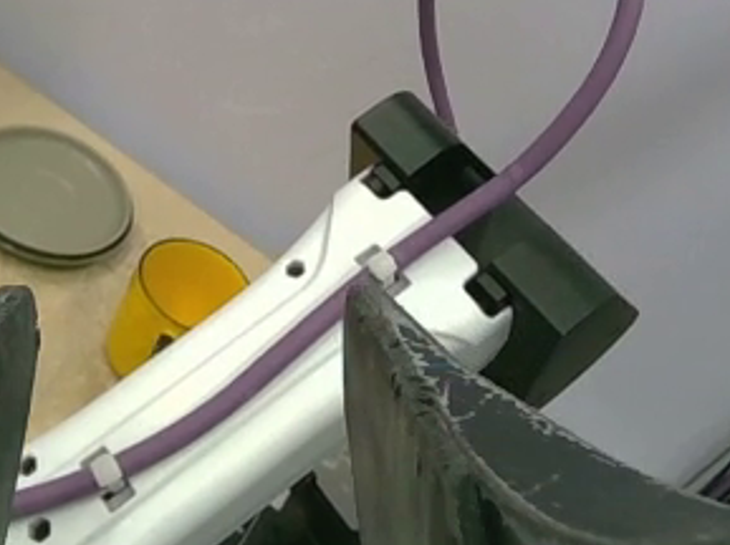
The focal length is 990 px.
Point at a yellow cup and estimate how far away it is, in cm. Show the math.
Pixel: (185, 278)
Edge pixels: (109, 332), (219, 252)
Span in pixels = sqrt((219 - 109)^2 + (332 - 252)^2) = 136 px
Physical span ≈ 10.0 cm
Distance from the camera = focal length * physical span / span in pixels = 990 * 10.0 / 136 = 72.8 cm
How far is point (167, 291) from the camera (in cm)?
72.7
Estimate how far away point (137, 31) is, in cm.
89.6
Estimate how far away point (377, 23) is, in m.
0.791
